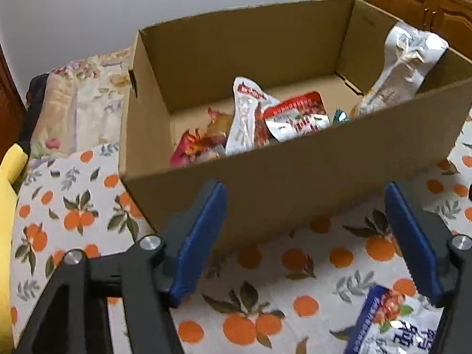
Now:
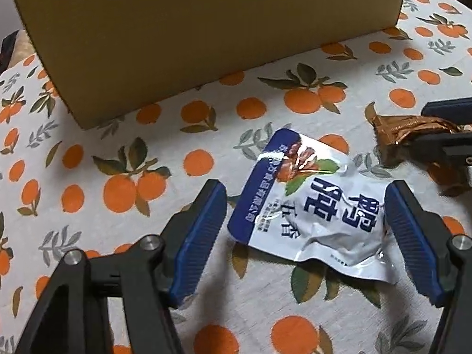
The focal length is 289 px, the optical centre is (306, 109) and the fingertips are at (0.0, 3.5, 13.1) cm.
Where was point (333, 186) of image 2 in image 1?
[411, 325]
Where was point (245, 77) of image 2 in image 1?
[331, 224]
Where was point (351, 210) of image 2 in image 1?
[423, 340]
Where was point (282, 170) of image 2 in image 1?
[377, 316]
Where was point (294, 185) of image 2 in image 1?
[385, 326]
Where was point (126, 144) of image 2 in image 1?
[235, 287]
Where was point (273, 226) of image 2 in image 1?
[370, 352]
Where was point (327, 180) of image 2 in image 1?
[407, 321]
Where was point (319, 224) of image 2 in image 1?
[401, 349]
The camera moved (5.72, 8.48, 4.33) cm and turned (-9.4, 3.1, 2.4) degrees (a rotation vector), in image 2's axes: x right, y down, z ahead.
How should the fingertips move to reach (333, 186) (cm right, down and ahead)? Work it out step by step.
Same point in image 1: (411, 325)
Lens distortion: too large to triangulate
Depth ≈ 13.2 cm
Right of the camera = (x - centre x) · depth / focal length = (333 - 306) · 13.2 / 289 = 1.2 cm
Down from the camera = (y - centre y) · depth / focal length = (186 - 109) · 13.2 / 289 = 3.5 cm
From the fingertips = (right, down, depth) - fingertips = (1.2, 3.5, 13.2) - (0.0, 3.5, 13.1) = (1.2, 0.0, 0.1) cm
Between the fingers? yes
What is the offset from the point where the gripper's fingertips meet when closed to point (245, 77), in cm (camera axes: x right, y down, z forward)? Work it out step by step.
Same point in image 1: (331, 224)
Lens distortion: too large to triangulate
Depth ≈ 21.1 cm
Right of the camera ≈ -4.6 cm
Down from the camera ≈ -2.4 cm
From the fingertips = (right, down, depth) - fingertips = (-4.6, -2.4, 21.1) - (0.0, 3.5, 13.1) = (-4.6, -5.9, 8.0) cm
Between the fingers? no
